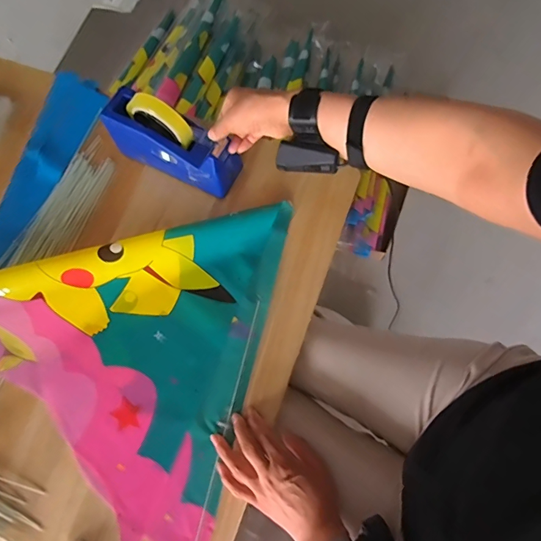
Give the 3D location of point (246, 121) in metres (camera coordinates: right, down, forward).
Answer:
(-0.029, -0.181, 0.505)

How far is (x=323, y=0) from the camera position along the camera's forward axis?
179.8 centimetres

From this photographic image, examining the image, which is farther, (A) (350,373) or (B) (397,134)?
(A) (350,373)

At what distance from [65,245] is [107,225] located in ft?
0.228

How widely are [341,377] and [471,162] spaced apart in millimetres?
343

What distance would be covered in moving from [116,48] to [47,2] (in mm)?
593

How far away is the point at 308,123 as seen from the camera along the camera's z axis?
458 mm

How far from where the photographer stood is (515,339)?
1.067m

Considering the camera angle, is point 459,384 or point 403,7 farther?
point 403,7

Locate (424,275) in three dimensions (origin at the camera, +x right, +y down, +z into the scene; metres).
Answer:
(0.412, 0.012, 1.108)

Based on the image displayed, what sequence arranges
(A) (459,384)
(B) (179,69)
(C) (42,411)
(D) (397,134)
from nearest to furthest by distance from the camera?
(D) (397,134)
(A) (459,384)
(C) (42,411)
(B) (179,69)

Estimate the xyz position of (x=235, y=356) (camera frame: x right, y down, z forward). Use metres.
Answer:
(-0.050, 0.124, 0.605)

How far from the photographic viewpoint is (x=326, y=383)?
0.602 meters

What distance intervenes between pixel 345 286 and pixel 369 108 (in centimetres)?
73.3

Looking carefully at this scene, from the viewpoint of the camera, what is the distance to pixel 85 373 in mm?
605

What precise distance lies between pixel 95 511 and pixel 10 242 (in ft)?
1.376

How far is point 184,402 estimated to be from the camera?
1.924ft

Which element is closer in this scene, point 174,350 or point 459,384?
point 459,384

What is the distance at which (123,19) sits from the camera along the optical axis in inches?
54.51

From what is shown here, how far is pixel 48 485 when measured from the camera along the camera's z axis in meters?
0.563

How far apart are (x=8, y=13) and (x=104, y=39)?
60.4 centimetres

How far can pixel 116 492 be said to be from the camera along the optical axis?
55.3 cm

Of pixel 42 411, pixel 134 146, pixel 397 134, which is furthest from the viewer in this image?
pixel 134 146
